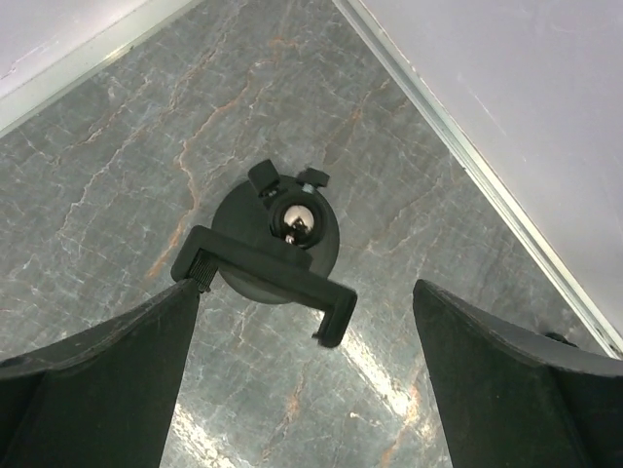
the spot at (x=17, y=27) depth (from camera): 0.28 metres
more distant: the spot at (x=435, y=152) or the spot at (x=573, y=19): The spot at (x=435, y=152)
measured depth of the spot at (x=267, y=34): 0.35 metres
the spot at (x=302, y=274) depth (from camera): 0.16 metres
the spot at (x=313, y=420) depth (from camera): 0.34 metres
lens-to-spot at (x=76, y=213) distance: 0.32 metres
